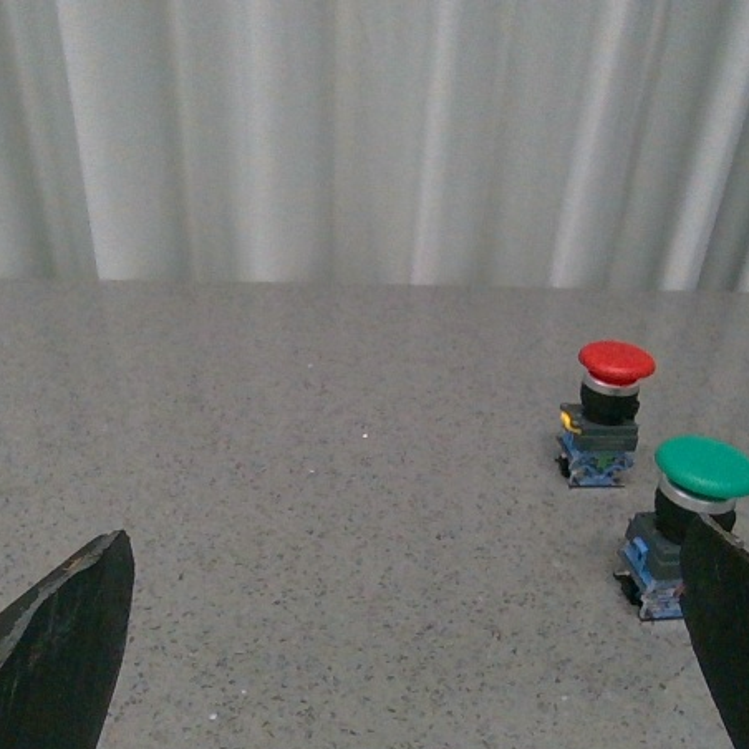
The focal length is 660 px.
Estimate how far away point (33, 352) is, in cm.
52.6
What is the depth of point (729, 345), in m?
0.552
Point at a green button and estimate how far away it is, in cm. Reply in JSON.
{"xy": [708, 468], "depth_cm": 26.1}
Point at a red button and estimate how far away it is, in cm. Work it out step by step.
Pixel: (617, 363)
Endpoints: (580, 362), (653, 362)
Size in pixels = 653 - 580 = 73 px
Actual size: about 3.6 cm
Depth = focal length * actual size / size in pixels = 660 * 3.6 / 73 = 32.5 cm
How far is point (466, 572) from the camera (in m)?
0.314
